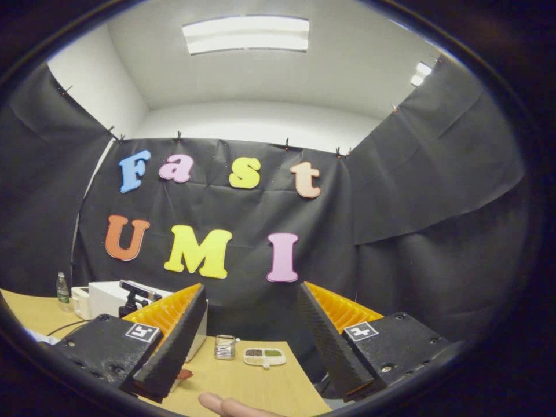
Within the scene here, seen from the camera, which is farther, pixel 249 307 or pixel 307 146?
pixel 307 146

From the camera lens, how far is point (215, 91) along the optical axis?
5.689 ft

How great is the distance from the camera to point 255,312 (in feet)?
2.69

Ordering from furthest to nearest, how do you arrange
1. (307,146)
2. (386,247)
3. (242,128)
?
(242,128) > (307,146) > (386,247)

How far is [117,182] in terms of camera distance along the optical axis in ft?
2.97

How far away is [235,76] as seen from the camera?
1.57 meters

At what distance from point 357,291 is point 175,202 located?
121.7 cm

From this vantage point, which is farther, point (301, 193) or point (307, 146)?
point (307, 146)

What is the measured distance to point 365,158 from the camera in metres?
1.01

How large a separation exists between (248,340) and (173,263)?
2.111 feet

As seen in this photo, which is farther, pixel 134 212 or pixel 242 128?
pixel 242 128

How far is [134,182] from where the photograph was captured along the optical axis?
94.6 centimetres

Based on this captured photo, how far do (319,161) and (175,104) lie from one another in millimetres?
2051

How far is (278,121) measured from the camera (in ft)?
5.54

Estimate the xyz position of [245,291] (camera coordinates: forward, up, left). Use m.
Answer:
(0.855, -0.481, 0.153)

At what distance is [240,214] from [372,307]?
931 millimetres

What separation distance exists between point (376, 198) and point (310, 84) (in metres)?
1.75

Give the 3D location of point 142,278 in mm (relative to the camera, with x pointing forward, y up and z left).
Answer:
(773, -457, 749)

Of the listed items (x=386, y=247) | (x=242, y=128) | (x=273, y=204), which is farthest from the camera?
(x=242, y=128)

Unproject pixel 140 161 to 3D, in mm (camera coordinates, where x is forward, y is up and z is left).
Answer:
(993, 386, 941)

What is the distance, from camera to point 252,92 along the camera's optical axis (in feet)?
5.86

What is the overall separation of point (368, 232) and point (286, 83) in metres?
1.95

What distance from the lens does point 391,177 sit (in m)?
0.79
